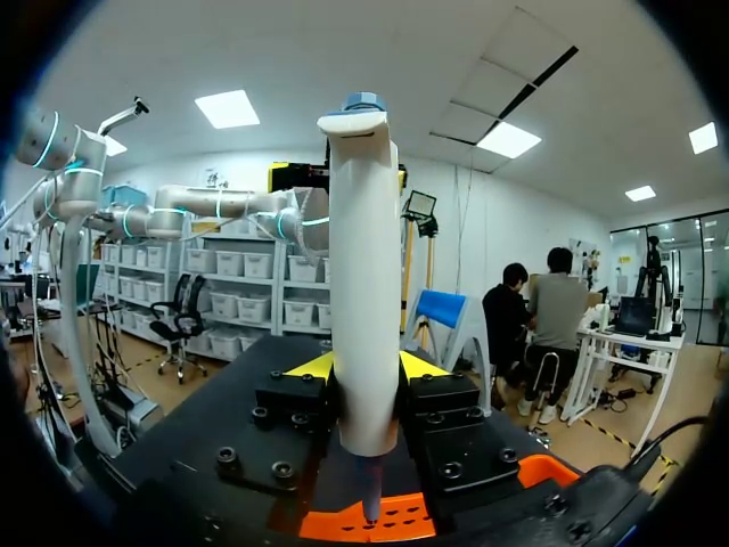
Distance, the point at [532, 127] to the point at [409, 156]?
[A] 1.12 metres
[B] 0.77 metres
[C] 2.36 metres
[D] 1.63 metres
[D] 1.63 metres
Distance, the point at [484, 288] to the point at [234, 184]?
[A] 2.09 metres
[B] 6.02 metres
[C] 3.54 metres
[C] 3.54 metres
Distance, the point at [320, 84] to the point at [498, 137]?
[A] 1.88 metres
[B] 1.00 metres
[A] 1.88 metres
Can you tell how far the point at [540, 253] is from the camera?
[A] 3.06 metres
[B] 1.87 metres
[A] 3.06 metres
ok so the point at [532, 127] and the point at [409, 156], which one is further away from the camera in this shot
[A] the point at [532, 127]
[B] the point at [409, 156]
[B] the point at [409, 156]
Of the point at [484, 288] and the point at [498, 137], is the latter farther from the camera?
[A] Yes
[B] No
[B] No
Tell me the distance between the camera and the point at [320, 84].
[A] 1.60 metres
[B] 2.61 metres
[A] 1.60 metres
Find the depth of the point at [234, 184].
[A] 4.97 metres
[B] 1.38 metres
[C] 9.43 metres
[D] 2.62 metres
[D] 2.62 metres
